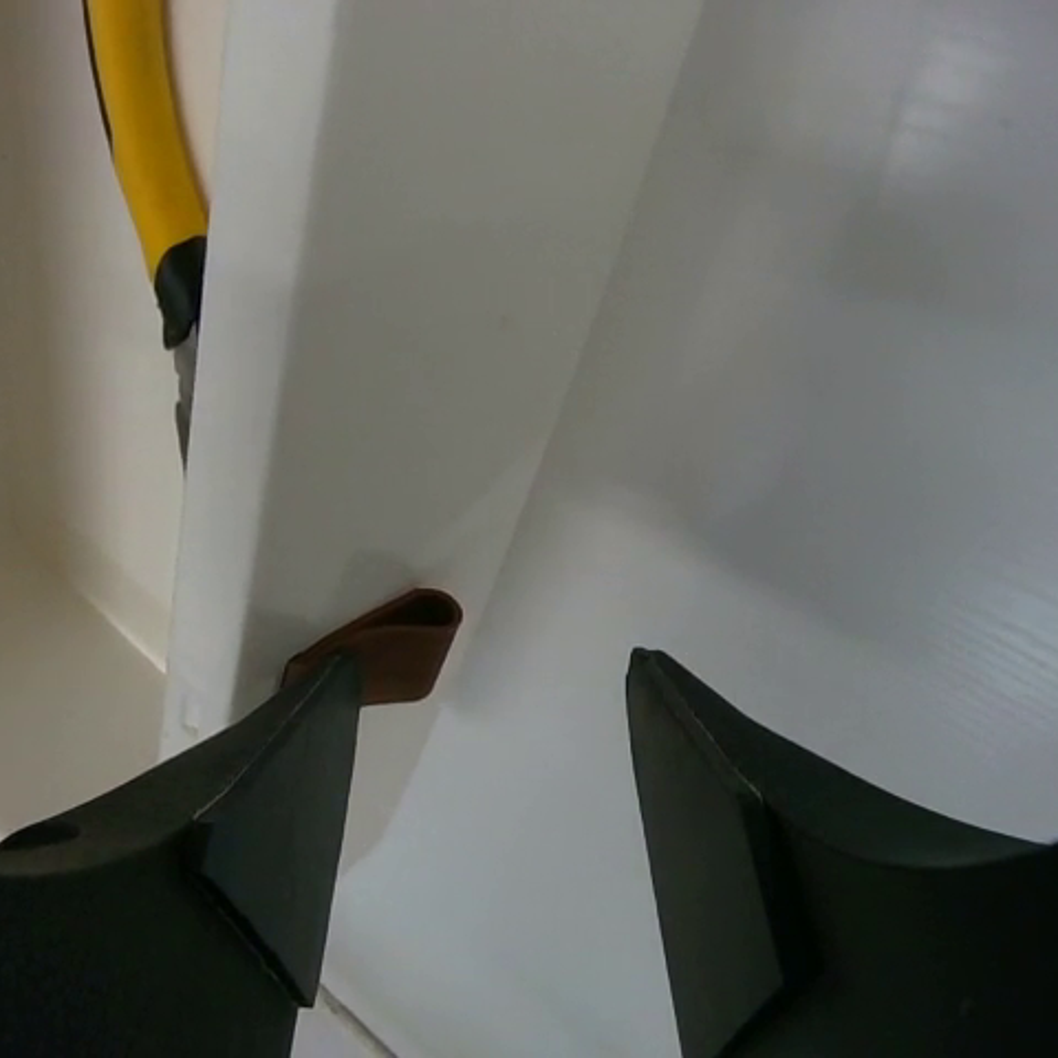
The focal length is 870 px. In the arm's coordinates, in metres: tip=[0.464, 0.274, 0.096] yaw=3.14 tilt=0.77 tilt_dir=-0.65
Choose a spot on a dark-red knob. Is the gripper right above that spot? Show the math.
Dark-red knob: pixel (378, 655)
Spot straight below the gripper: (735, 493)
Offset right in the image ≈ -0.021 m
Offset up in the image ≈ -0.003 m
Image right, in the arm's axes = (cos(yaw), sin(yaw)) = (cos(3.14), sin(3.14)) = (-1.000, 0.002)
Image up, in the arm's axes = (-sin(yaw), cos(yaw)) = (-0.002, -1.000)
Move = offset right × image right + offset up × image up = -0.021 × (-1.000, 0.002) + (-0.003) × (-0.002, -1.000) = (0.021, 0.003) m
New position = tip + move = (0.464, 0.274) + (0.021, 0.003) = (0.485, 0.277) m
Length of the move = √(0.021² + 0.003²) = 0.021 m
Lined up (within 0.02 m)? 0.021 ≥ 0.02, so no
